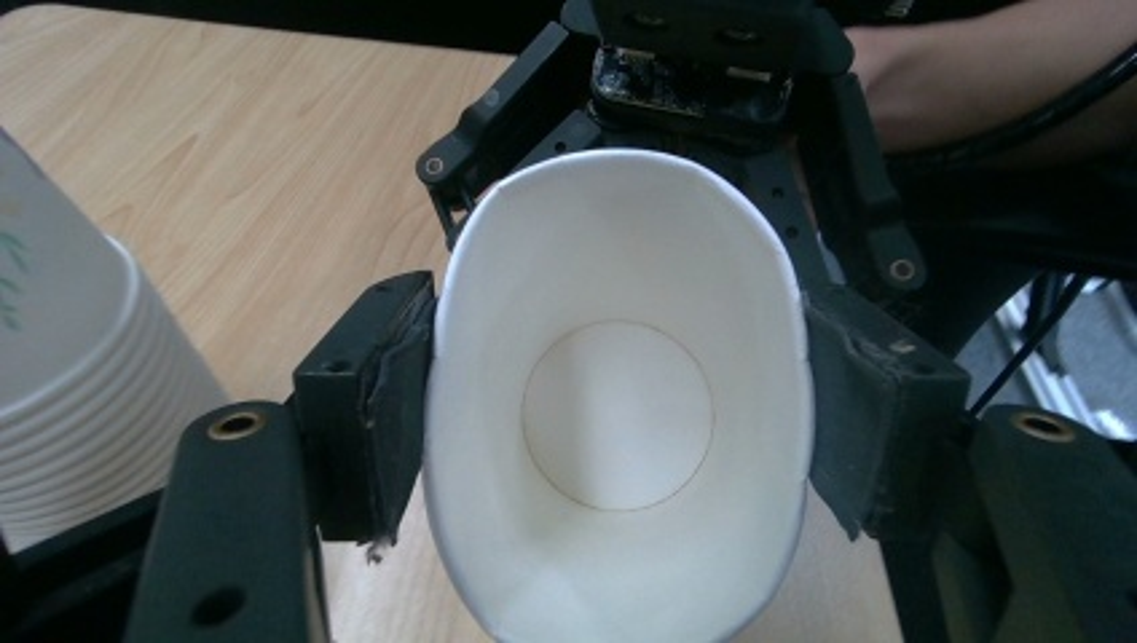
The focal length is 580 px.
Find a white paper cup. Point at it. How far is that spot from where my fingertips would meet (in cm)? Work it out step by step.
Where the fingertips would meet: pixel (618, 360), depth ≈ 11.4 cm
White paper cup: pixel (620, 397), depth ≈ 10.8 cm
Ahead = object depth - fingertip depth = 10.8 - 11.4 = -0.6 cm
Right of the fingertips ≈ 0.0 cm
Down from the fingertips ≈ 0.7 cm
Distance = sqrt(ahead^2 + right^2 + down^2) = sqrt((-0.6)^2 + 0.0^2 + 0.7^2) = 0.9 cm
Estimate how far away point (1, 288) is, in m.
0.121
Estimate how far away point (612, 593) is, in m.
0.090
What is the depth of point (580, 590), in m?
0.090
